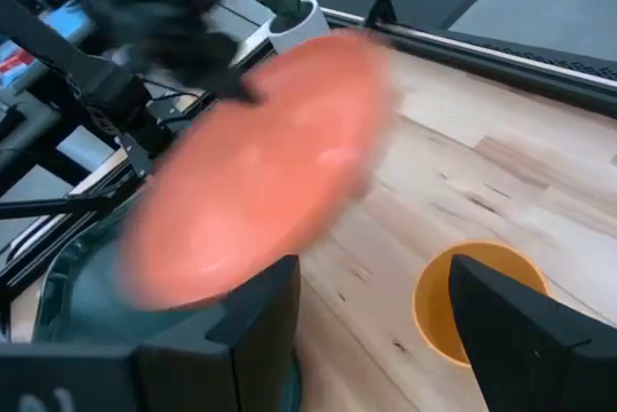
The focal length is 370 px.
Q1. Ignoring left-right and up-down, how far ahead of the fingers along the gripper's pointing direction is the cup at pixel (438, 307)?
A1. 12.3 centimeters

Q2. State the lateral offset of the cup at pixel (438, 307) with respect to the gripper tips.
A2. right: 5.6 centimeters

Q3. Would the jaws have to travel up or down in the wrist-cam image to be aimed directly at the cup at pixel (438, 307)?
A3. down

